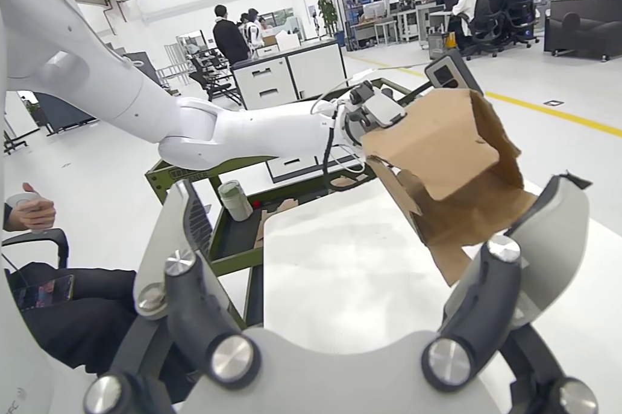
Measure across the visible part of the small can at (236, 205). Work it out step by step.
Physical size ≈ 15.1 cm
Edge pixels: (225, 182), (244, 220)
Size in the image = √((244 − 225)² + (220 − 182)²) = 42 px
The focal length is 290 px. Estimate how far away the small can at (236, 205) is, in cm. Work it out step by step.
Depth = focal length × physical size / size in the image = 290 × 15.1 / 42 = 104.3 cm
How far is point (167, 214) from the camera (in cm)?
9.9
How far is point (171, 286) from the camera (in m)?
0.075
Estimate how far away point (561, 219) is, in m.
0.082
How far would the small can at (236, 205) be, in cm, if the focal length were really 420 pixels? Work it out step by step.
Depth = focal length × physical size / size in the image = 420 × 15.1 / 42 = 151.0 cm
